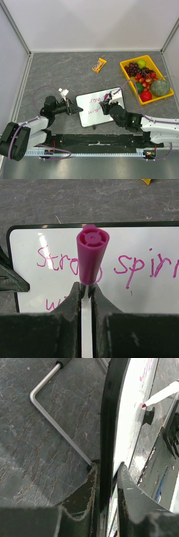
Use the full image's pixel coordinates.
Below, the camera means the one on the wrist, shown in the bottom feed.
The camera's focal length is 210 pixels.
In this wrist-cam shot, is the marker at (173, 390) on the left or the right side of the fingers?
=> The answer is right.
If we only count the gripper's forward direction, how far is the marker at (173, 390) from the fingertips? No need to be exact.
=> 9 centimeters from the fingertips.
